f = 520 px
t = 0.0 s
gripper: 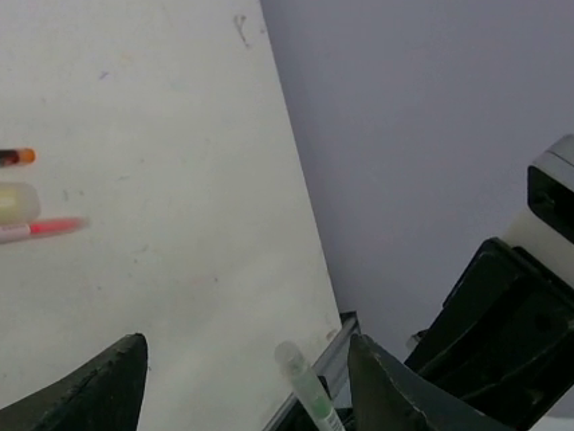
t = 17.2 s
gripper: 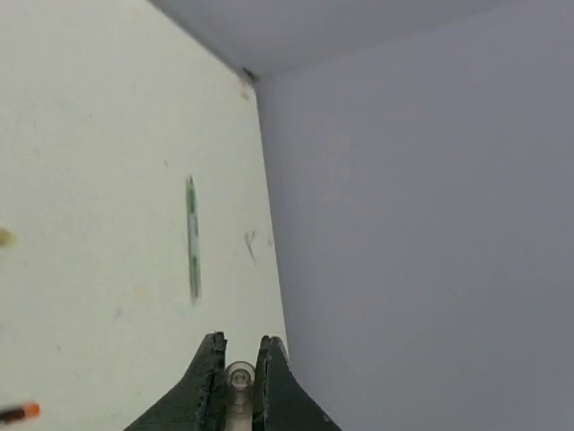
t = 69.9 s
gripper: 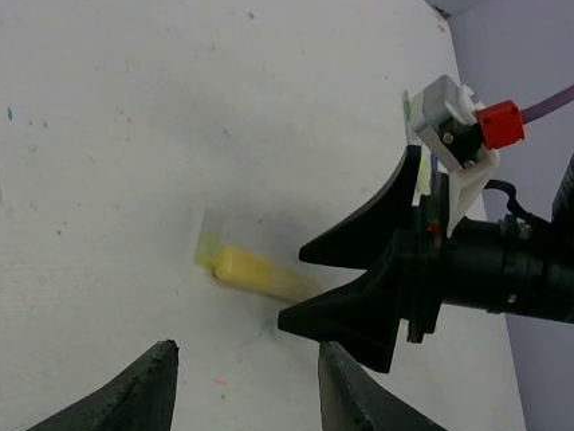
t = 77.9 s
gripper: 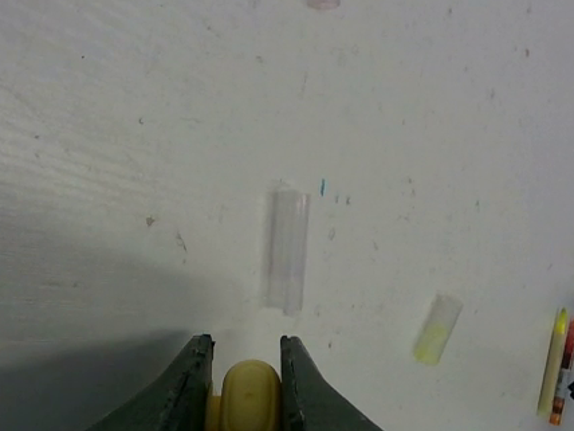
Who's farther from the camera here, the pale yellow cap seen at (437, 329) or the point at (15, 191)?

pale yellow cap seen at (437, 329)

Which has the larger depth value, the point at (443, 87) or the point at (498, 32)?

point at (498, 32)

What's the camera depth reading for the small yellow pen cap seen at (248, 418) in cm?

11

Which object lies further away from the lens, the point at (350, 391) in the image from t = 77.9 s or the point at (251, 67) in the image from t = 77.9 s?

point at (350, 391) in the image from t = 77.9 s

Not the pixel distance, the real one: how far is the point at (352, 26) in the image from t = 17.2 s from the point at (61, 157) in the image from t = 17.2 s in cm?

50

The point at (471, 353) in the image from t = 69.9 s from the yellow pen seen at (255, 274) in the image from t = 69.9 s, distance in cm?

43

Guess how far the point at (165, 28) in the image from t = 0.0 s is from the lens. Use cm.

52

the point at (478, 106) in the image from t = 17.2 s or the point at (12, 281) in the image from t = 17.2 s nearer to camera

point at (12, 281) in the image from t = 17.2 s

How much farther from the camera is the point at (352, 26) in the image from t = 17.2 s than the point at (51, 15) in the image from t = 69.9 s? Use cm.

47

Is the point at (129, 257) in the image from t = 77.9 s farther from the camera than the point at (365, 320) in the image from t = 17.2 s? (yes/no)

No

